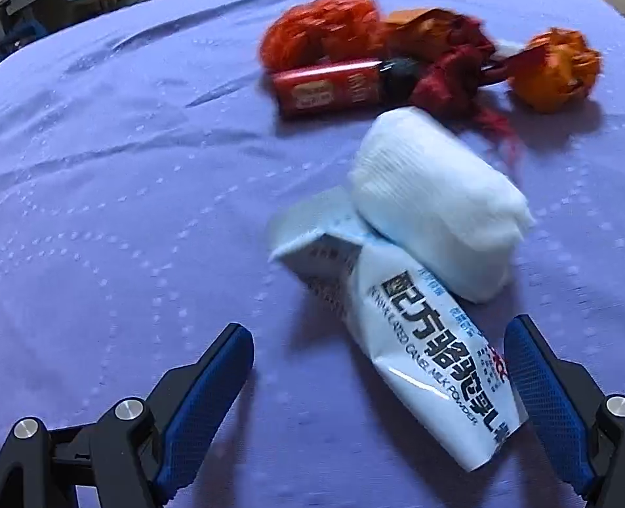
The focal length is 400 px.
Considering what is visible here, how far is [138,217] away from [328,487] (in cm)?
13.4

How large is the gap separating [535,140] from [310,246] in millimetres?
122

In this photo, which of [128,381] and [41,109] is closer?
[128,381]

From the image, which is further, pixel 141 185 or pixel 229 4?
pixel 229 4

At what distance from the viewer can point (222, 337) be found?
0.108 meters

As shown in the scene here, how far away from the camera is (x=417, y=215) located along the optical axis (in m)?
0.116

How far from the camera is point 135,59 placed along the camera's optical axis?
270mm

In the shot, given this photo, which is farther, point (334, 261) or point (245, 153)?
point (245, 153)

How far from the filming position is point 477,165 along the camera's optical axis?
0.361 ft

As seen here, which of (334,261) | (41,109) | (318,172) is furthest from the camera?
(41,109)

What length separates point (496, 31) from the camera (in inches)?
8.67

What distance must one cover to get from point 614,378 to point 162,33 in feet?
1.231

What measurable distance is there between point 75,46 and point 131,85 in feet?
0.604

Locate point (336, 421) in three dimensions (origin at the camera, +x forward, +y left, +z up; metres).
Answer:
(0.111, -0.006, -0.049)

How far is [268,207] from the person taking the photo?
0.528 feet

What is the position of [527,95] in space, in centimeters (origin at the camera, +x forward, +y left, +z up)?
(16.2, -10.2, 7.6)

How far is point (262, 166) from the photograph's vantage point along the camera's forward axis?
0.175m

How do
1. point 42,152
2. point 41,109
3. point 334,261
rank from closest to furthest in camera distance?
point 334,261 → point 42,152 → point 41,109

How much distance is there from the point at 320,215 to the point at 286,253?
0.017 meters

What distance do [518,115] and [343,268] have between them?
129 mm

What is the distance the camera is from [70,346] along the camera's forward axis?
0.450ft

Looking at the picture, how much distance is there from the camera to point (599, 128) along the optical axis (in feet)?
0.515

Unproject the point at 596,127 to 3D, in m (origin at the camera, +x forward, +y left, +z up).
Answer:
(0.158, -0.141, 0.063)
